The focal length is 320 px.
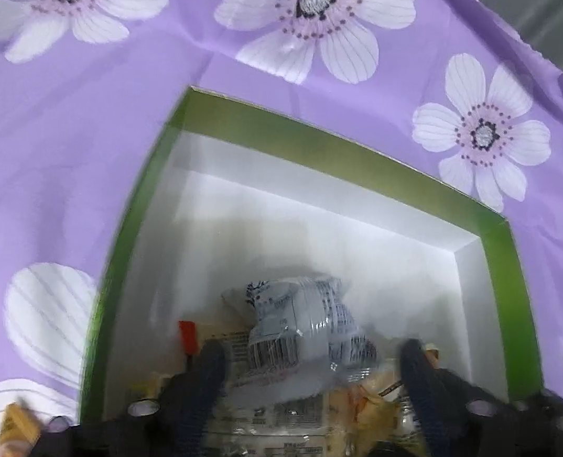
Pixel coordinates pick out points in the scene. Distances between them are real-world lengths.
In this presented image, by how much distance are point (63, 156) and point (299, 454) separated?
8.97 inches

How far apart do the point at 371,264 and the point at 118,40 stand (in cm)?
32.9

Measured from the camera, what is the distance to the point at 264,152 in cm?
19.9

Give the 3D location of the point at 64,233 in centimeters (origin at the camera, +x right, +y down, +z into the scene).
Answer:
(-12.9, -0.1, 16.0)

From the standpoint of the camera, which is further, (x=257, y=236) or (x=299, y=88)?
(x=299, y=88)

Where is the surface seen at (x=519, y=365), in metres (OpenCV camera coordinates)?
(0.178, 0.101, 0.178)

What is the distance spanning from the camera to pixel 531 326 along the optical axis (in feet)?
0.588

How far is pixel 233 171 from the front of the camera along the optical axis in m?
0.215

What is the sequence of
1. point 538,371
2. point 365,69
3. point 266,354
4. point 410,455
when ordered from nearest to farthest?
1. point 410,455
2. point 266,354
3. point 538,371
4. point 365,69

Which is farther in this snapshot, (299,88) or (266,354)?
(299,88)

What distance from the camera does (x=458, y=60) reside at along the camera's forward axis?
1.089ft

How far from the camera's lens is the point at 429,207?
0.229 meters

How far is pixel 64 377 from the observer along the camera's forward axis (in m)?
0.125

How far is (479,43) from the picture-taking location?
1.037 ft

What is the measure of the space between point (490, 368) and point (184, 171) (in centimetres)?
28.0

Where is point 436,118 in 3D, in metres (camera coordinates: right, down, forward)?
(0.201, -0.152, 0.376)

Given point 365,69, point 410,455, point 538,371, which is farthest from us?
point 365,69

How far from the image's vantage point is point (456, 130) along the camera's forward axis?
0.384 meters

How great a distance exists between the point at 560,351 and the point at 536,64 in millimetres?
392

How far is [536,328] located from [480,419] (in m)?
0.180

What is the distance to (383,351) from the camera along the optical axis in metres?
0.203

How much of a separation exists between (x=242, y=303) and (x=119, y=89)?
201 millimetres

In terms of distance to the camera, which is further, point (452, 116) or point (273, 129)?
point (452, 116)
